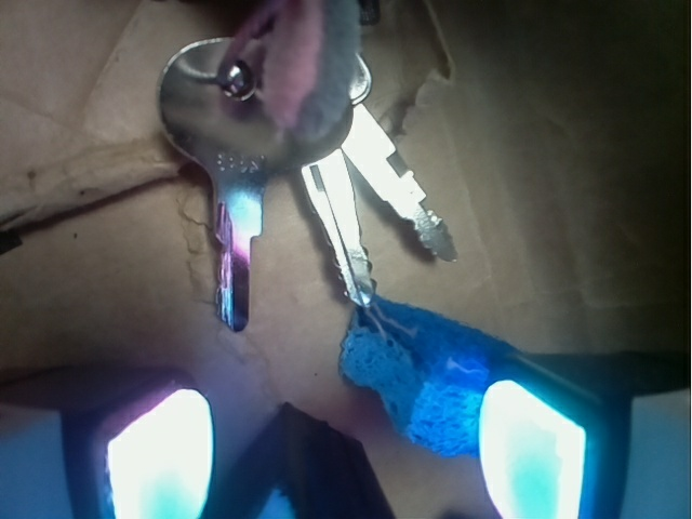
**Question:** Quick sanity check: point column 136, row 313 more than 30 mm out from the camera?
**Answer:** yep

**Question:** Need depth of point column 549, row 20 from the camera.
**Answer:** Estimated at 64 mm.

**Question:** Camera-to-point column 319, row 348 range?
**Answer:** 63 mm from the camera.

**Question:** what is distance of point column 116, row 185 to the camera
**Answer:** Close to 47 mm.

